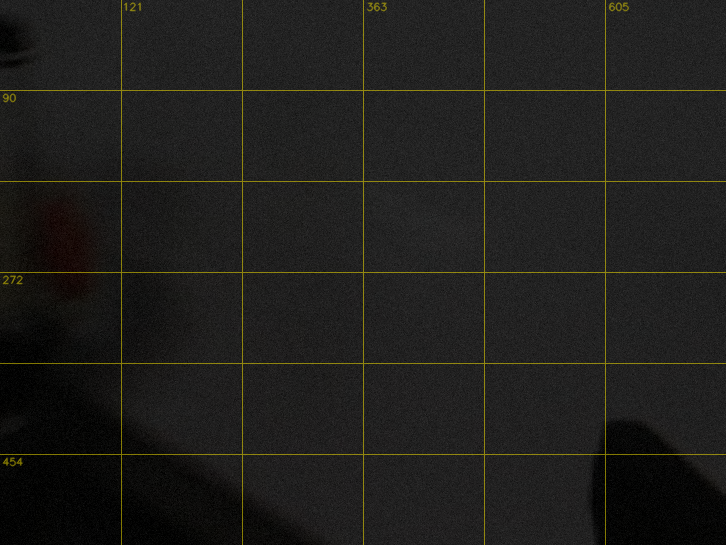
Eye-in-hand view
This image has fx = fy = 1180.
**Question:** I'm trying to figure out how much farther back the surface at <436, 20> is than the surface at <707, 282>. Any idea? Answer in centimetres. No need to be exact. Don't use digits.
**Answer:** Four centimetres

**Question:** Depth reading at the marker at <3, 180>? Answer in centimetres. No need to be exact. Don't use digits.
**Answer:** Twenty-eight centimetres

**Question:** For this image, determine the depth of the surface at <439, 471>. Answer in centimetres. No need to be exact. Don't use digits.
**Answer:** Thirty-one centimetres

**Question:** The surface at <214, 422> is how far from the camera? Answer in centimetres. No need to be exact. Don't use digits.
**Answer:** Thirty-five centimetres

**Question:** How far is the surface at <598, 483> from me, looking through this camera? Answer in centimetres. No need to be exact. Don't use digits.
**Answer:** Eleven centimetres

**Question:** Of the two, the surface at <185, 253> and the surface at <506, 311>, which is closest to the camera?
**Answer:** The surface at <506, 311>

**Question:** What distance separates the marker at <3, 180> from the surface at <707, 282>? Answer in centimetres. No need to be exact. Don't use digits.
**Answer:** Seventeen centimetres

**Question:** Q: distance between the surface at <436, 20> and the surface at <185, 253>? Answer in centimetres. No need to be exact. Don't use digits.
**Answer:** Eleven centimetres

